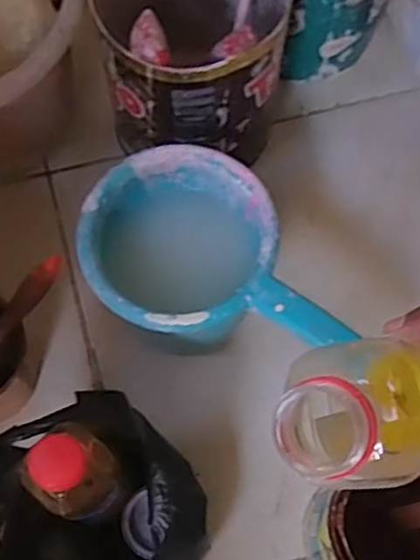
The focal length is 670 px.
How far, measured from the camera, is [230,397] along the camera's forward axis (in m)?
0.57

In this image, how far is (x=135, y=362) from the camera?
589 mm

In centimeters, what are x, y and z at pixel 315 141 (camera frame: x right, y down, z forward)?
(10.4, -13.0, 68.7)

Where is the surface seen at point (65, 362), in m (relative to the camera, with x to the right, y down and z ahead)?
(-0.126, 0.074, 0.585)

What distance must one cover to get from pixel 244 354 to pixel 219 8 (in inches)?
12.81

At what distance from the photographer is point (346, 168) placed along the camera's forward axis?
2.217ft

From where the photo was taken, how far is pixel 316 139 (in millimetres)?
688

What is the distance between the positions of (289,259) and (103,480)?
1.006 ft

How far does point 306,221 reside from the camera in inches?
25.70

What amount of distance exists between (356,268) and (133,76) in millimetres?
262

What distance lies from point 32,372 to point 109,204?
0.16m

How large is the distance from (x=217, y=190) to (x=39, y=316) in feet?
0.63

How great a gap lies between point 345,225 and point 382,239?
0.124 feet

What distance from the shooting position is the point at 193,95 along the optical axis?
541 millimetres

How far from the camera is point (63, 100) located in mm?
675

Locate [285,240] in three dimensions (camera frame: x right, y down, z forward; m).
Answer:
(0.072, -0.034, 0.646)

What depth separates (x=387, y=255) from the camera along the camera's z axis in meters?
0.64

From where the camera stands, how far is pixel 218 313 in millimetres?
477
